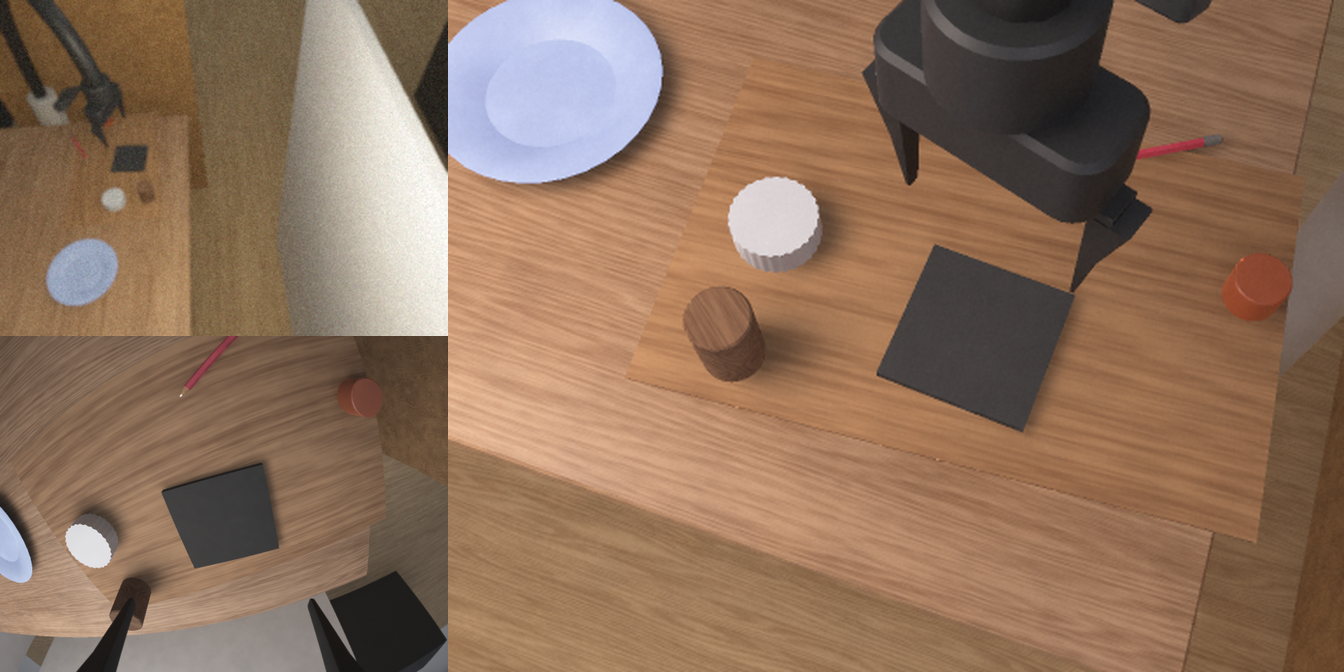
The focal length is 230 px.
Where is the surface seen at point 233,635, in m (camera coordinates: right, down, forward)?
(0.031, 0.407, 0.633)

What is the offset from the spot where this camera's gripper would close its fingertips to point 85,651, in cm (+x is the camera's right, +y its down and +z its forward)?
(-57.4, 54.9, 57.1)

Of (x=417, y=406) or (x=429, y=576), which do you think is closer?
(x=417, y=406)

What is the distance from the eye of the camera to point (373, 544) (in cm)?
140.7

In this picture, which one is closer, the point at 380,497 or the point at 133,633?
the point at 380,497

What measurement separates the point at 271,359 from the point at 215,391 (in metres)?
0.057

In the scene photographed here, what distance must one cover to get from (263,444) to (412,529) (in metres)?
1.888

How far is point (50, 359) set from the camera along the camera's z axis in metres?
0.150

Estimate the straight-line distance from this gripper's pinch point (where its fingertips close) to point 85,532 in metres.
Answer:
0.168

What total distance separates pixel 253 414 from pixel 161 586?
0.747 ft

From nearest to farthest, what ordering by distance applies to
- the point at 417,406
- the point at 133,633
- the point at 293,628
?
1. the point at 133,633
2. the point at 417,406
3. the point at 293,628

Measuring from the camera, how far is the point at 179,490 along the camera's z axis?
0.210 meters

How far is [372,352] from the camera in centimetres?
45.4

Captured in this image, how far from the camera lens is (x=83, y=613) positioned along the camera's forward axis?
12.07 inches

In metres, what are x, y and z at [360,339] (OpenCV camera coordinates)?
(0.404, -0.487, 0.470)

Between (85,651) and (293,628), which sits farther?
(85,651)

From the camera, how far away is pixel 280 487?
219 mm

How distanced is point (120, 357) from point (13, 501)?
23.1 cm

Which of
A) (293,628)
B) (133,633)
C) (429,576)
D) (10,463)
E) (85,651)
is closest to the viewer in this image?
(10,463)

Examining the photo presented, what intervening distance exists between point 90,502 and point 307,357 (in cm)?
25.7

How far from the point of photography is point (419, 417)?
15.52 inches

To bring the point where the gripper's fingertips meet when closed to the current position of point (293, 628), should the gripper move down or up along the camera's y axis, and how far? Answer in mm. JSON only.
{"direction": "down", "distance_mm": 307}

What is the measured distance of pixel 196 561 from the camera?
24.7 centimetres

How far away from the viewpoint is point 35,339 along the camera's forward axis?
0.136 m

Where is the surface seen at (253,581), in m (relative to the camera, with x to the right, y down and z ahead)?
(0.037, 0.097, 0.275)

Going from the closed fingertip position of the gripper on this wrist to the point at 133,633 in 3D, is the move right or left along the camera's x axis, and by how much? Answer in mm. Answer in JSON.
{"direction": "left", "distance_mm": 152}

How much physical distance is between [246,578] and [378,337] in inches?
26.35
